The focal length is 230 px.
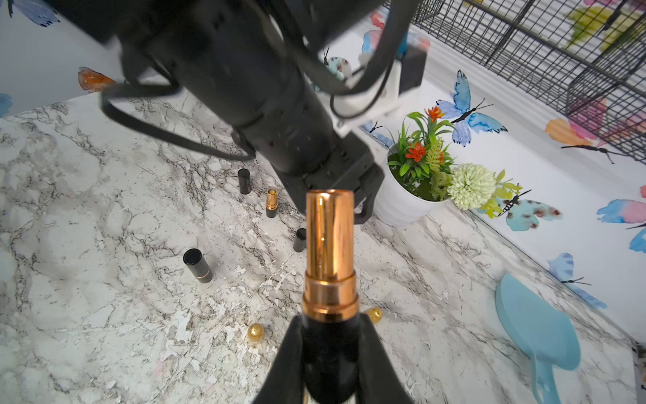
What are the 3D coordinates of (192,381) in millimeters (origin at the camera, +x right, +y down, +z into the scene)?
(-157, 200, 267)

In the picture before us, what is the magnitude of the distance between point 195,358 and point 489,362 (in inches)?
17.02

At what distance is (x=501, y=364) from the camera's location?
1.188 ft

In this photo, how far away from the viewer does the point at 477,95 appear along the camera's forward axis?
0.436 meters

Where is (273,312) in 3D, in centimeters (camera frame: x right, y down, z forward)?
(-7.3, 15.0, 32.5)

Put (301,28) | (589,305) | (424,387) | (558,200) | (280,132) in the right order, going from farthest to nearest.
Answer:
(589,305)
(558,200)
(424,387)
(280,132)
(301,28)

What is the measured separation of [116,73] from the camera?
520 millimetres

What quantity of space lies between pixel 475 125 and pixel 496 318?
0.345m

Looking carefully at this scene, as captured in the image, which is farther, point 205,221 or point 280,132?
point 205,221

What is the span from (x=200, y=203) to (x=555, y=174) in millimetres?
643

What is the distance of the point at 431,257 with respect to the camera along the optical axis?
0.437 m

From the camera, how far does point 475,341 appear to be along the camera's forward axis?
1.217ft

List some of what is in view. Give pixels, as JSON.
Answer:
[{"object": "lipstick", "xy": [328, 238]}]

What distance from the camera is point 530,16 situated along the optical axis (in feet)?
1.106

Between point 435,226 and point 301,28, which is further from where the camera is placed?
point 435,226

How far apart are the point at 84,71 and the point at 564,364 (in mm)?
1039

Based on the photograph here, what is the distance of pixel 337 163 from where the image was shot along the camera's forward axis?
0.493 ft

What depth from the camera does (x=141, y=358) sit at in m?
0.267
